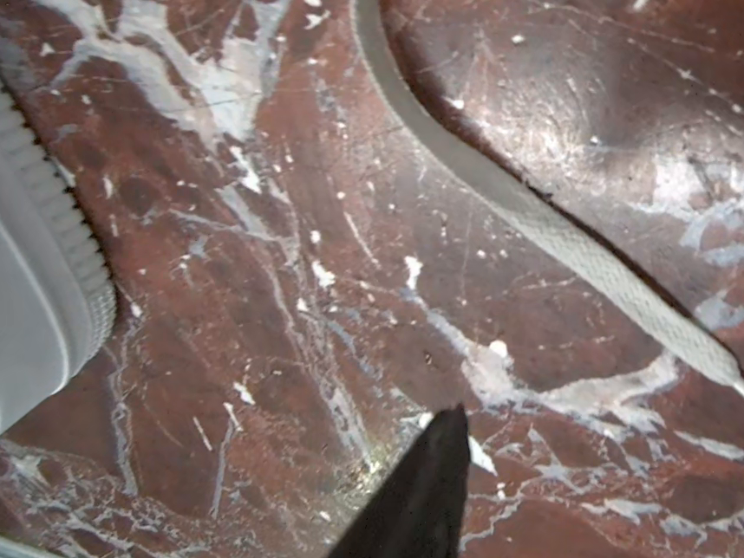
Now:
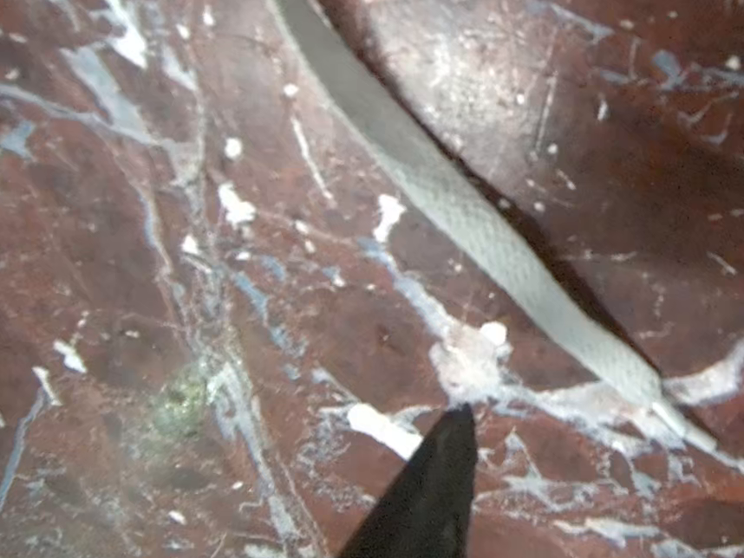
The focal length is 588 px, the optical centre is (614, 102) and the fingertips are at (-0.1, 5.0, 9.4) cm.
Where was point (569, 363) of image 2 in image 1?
[554, 368]
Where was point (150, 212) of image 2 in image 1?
[276, 285]
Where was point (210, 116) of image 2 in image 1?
[299, 218]
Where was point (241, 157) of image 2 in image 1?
[321, 242]
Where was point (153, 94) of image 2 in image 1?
[266, 208]
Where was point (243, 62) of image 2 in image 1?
[311, 182]
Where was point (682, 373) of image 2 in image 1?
[634, 368]
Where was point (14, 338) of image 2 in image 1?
[211, 382]
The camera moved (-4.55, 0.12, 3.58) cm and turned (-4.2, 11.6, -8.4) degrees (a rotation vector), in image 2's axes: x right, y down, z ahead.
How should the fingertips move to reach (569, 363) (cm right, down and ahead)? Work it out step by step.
In image 1: (554, 368)
Lens distortion: small
With the camera's turn undone = (554, 368) rotated by (4.2, -11.6, 8.4) degrees = (397, 309)
Disparity in x = 397 - 569 = -172 px
Pixels from centre = 397 - 614 = -217 px
Depth = (focal length × move right - pixels from centre × move ahead) / disparity = (588 × (-4.55) - (-217) × 3.58) / (-172) = (-2675.4 - (-776.86)) / (-172) = -1898.54 / (-172) = 11.0 cm
Right of the camera ≈ -0.8 cm
Down from the camera ≈ 4.6 cm
From the fingertips = (right, down, depth) - fingertips = (-0.8, 4.6, 11.0) - (-0.1, 5.0, 9.4) = (-0.7, -0.4, 1.6) cm
Between the fingers? no
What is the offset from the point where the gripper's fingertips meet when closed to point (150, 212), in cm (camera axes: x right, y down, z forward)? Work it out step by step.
In image 1: (276, 285)
Lens distortion: small
With the camera's turn undone = (276, 285) rotated by (4.2, -11.6, 8.4) degrees = (78, 196)
Disparity in x = 78 - 150 = -72 px
Pixels from centre = 78 - 614 = -536 px
Depth = (focal length × move right - pixels from centre × move ahead) / disparity = (588 × (-4.55) - (-536) × 3.58) / (-72) = (-2675.4 - (-1918.88)) / (-72) = -756.52 / (-72) = 10.5 cm
Right of the camera = (x - centre x) × depth / focal length = (150 - 614) × 10.5 / 588 = -8.3 cm
Down from the camera = (y - centre y) × depth / focal length = (212 - 102) × 10.5 / 588 = 2.0 cm
From the fingertips = (right, down, depth) - fingertips = (-8.3, 2.0, 10.5) - (-0.1, 5.0, 9.4) = (-8.2, -3.0, 1.1) cm
Between the fingers? no
